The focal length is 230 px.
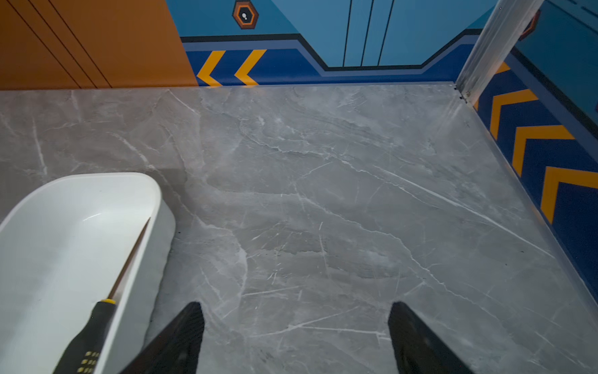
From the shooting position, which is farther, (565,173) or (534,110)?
(534,110)

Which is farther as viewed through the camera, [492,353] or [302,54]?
[302,54]

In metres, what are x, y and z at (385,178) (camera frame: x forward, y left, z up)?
(0.336, -0.129, 0.013)

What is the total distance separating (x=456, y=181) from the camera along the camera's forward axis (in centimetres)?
32.8

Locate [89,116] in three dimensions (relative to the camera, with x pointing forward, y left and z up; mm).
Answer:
(440, 404, 128)

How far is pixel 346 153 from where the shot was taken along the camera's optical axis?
365mm

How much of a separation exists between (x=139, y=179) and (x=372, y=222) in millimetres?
293

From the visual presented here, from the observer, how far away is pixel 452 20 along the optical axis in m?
0.405

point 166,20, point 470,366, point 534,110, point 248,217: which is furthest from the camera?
point 166,20

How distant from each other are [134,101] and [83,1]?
0.162 metres

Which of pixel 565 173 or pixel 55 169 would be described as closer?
pixel 565 173

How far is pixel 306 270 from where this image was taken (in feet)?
0.880

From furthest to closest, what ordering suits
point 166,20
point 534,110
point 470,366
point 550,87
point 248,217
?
point 166,20
point 534,110
point 550,87
point 248,217
point 470,366

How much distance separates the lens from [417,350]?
0.074 meters

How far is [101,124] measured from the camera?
42.6 centimetres

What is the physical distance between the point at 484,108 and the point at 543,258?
1.023 feet

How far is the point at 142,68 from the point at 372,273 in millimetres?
579

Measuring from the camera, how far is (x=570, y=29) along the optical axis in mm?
303

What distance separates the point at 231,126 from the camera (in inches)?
16.12

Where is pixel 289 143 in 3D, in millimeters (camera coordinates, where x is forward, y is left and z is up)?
(383, 16, 69)

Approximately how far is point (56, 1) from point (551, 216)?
0.876 metres

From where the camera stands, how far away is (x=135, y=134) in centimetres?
40.7

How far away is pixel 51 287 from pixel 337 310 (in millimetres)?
328
